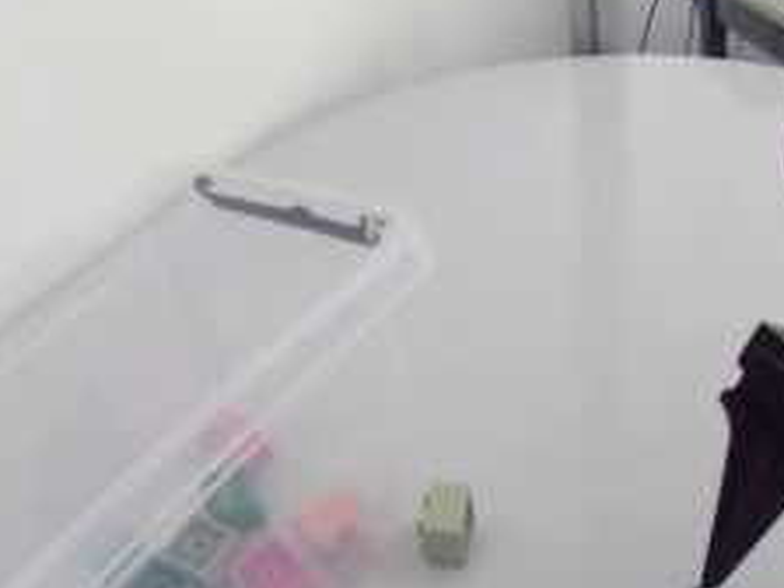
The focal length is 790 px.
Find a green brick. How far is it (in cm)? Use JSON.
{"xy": [442, 519], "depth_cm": 39.0}
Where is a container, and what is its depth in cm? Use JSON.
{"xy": [50, 400], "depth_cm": 37.7}
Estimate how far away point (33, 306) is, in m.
0.654
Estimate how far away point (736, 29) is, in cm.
122.6
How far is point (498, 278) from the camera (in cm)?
58.1
